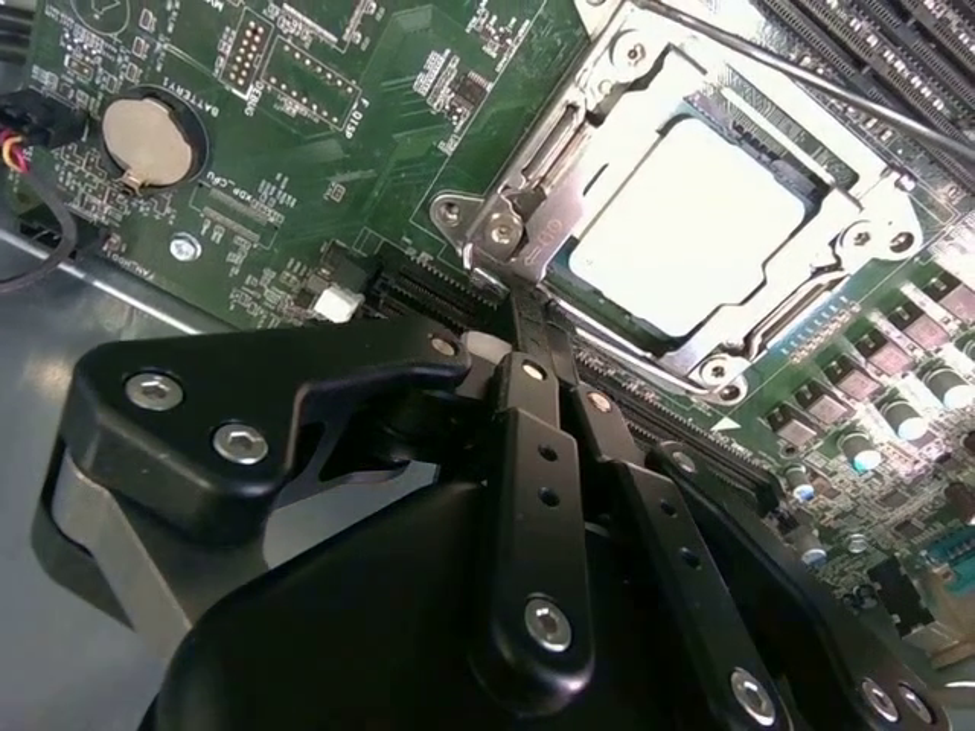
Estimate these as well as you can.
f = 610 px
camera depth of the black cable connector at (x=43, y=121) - 12.8 centimeters
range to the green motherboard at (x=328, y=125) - 13.7 centimeters
